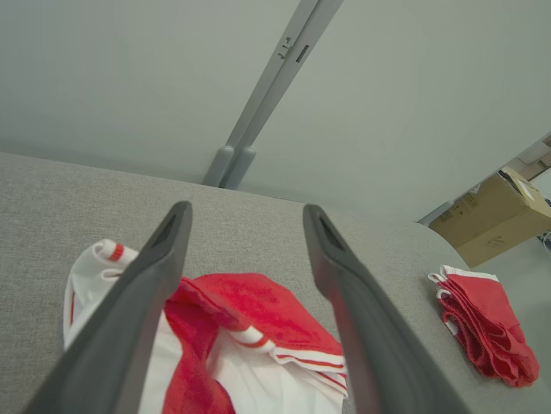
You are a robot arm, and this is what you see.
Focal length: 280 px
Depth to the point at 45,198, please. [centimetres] Approx. 21.5cm.
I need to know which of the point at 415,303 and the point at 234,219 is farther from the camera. The point at 415,303.
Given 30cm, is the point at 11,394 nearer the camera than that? Yep.
